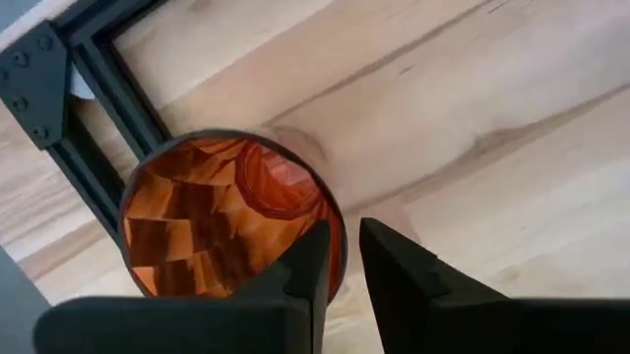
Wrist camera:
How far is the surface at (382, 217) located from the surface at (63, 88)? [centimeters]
My estimate is 23.9 cm.
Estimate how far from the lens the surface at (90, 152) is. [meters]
I'd say 0.232 m.
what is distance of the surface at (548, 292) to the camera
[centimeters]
About 23.9 cm from the camera.
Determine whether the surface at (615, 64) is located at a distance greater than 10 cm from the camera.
yes
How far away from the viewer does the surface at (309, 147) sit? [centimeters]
Close to 22.6 cm.
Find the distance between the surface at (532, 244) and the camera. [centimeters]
23.0 cm, roughly.
